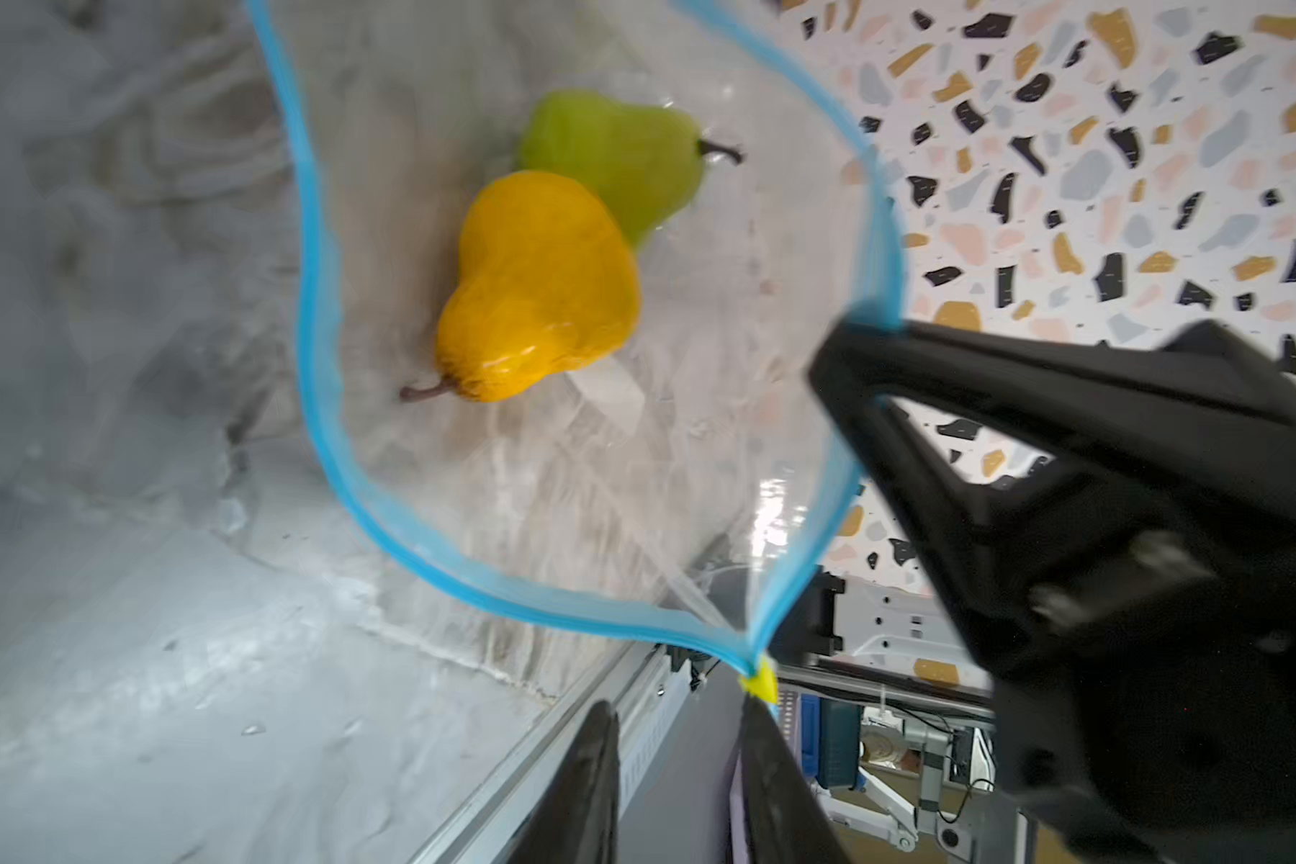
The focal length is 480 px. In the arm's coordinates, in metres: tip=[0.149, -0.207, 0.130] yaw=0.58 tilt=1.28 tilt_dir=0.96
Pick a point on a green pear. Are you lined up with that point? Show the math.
Green pear: at (635, 151)
Where the gripper would land, going straight down: (266, 633)
Error right in the picture ≈ 0.101 m
Error up in the picture ≈ 0.150 m
Picture right, in the arm's axes = (cos(yaw), sin(yaw)) = (cos(0.58), sin(0.58)) = (0.836, 0.548)
Picture up, in the arm's axes = (-sin(yaw), cos(yaw)) = (-0.548, 0.836)
Move = error right × picture right + error up × picture up = 0.101 × (0.836, 0.548) + 0.150 × (-0.548, 0.836) = (0.002, 0.181) m
Goal = tip + move = (0.149, -0.207) + (0.002, 0.181) = (0.151, -0.026) m
Length of the move = √(0.002² + 0.181²) = 0.181 m
Lined up (within 0.02 m)? 0.181 ≥ 0.02, so no
